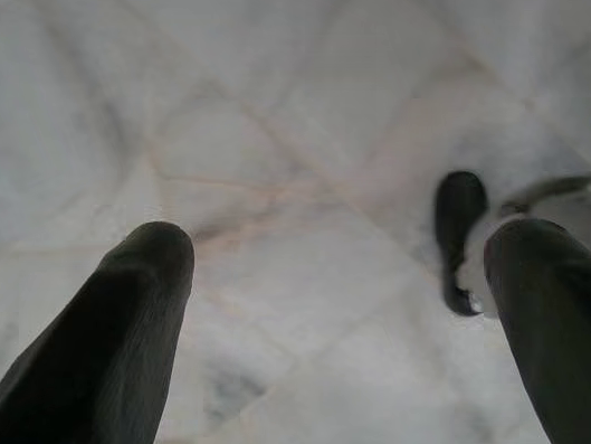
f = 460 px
1. The point at 29,315 vs the point at 275,143, which is nearer the lens? Use a full sentence.
Between the point at 29,315 and the point at 275,143, the lens is nearest to the point at 275,143.
2. Estimate how far the point at 563,72 lies from the point at 275,143 in the physical scene. Use a full sentence.
The 3D distance between the point at 275,143 and the point at 563,72 comes to 36.4 cm.
3. Guess how far the point at 314,367 is from the lens. Use a full sentence.
Seen from the camera, the point at 314,367 lies at a depth of 62.0 cm.
